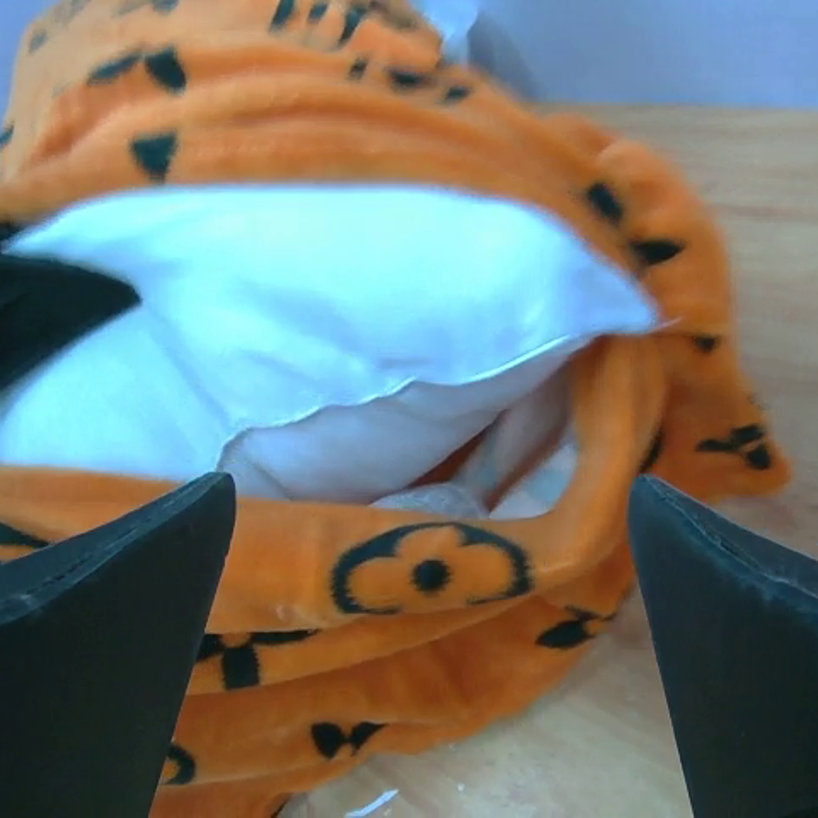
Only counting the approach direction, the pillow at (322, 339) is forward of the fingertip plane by 8 cm.
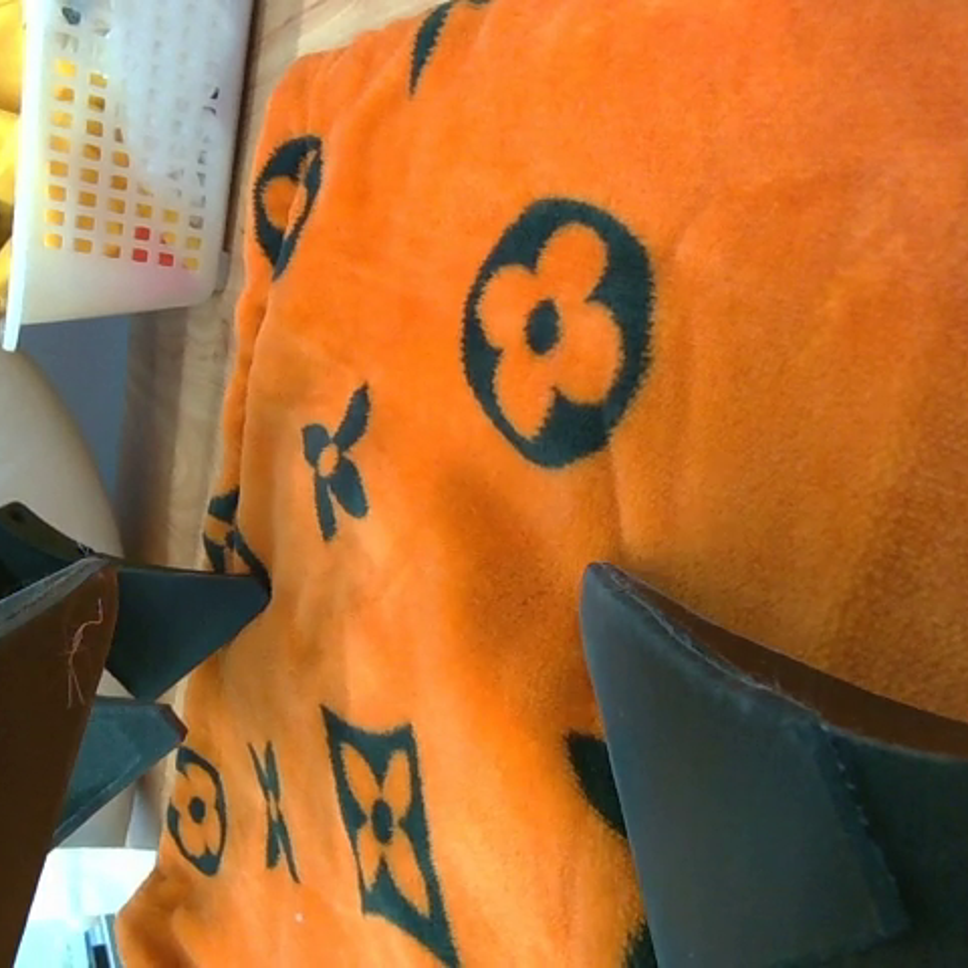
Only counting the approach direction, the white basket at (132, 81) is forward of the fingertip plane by 29 cm.
